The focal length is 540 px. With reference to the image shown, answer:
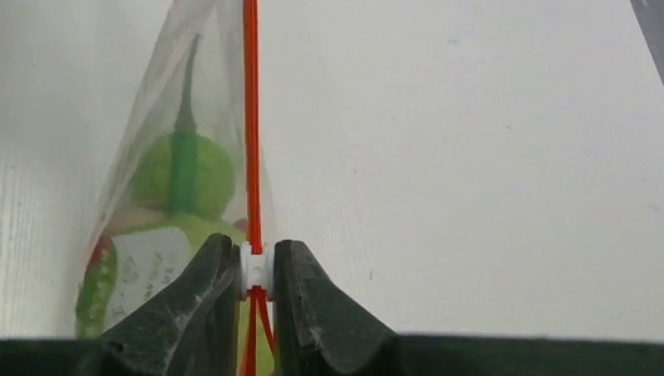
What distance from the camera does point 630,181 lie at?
57.9 cm

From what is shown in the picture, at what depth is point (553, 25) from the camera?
63.2 centimetres

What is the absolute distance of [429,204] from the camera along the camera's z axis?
19.06 inches

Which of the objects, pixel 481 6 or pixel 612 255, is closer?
pixel 612 255

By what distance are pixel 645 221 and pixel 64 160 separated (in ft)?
1.772

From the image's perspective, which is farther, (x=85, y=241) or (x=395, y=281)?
(x=395, y=281)

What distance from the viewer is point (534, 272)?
0.496 meters

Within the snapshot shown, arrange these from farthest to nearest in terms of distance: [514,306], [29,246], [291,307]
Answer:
[514,306], [29,246], [291,307]

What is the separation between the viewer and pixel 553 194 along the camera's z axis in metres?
0.538

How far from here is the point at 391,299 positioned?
1.433ft

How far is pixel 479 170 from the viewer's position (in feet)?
1.698

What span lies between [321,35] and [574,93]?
11.17 inches

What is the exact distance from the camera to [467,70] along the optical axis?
0.560 meters

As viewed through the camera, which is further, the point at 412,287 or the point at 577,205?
the point at 577,205

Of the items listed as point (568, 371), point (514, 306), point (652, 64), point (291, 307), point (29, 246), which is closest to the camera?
point (568, 371)

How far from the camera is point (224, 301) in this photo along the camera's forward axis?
0.319 feet

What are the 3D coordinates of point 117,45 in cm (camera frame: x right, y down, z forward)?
(-18.0, -12.0, 43.4)

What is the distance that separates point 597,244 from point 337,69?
29.1cm

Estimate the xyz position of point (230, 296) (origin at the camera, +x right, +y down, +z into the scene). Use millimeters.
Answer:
(-20, 22, 105)

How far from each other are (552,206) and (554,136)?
3.13 inches

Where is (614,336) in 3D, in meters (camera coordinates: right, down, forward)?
(0.243, 0.129, 0.499)

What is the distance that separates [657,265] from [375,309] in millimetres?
298

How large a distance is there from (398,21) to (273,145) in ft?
0.666
